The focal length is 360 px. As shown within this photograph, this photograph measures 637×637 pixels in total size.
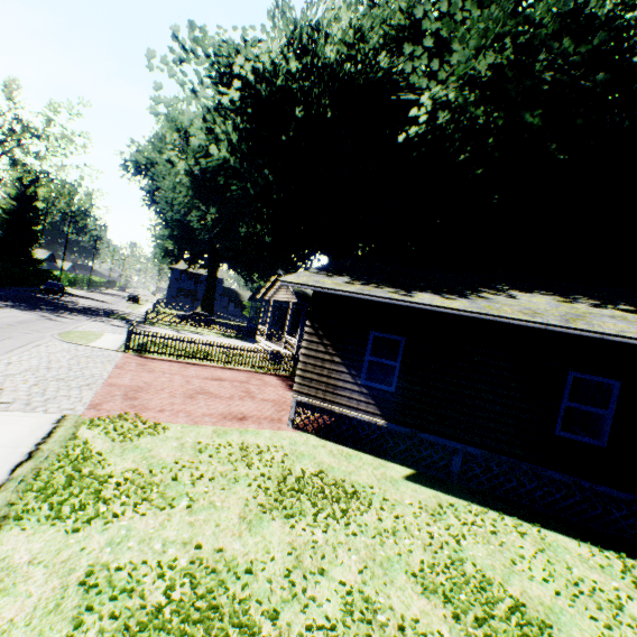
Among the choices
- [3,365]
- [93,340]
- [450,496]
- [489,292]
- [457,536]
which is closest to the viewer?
[457,536]

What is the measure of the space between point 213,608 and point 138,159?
4792cm

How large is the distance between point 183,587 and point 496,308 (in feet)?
27.1

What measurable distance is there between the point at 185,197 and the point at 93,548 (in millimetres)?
18966

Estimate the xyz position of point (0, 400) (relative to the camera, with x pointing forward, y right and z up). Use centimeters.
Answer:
(863, -782, -205)

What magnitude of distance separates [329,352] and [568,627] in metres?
7.65

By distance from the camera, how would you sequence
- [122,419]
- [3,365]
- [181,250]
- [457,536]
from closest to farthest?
[457,536] → [122,419] → [3,365] → [181,250]

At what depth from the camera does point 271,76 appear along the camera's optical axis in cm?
1250

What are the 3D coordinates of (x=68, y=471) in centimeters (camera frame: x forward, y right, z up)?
(620, -445, -274)

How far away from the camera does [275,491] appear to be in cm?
700

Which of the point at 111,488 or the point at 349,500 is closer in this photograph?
the point at 111,488

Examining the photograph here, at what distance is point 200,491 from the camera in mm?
6481

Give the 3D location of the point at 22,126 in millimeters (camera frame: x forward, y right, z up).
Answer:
(40713, -33054, 21323)

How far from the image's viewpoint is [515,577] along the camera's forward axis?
19.2ft

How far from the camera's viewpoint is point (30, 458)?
6.26 metres

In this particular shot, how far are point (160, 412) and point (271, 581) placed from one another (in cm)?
701

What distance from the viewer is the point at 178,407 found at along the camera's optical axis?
36.3 feet

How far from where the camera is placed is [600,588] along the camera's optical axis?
234 inches

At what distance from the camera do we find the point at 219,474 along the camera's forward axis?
7.27 m

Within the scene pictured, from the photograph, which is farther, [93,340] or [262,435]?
[93,340]

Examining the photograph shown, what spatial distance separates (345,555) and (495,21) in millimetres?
12541

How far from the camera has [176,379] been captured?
14.6 meters

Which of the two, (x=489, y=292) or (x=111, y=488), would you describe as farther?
(x=489, y=292)
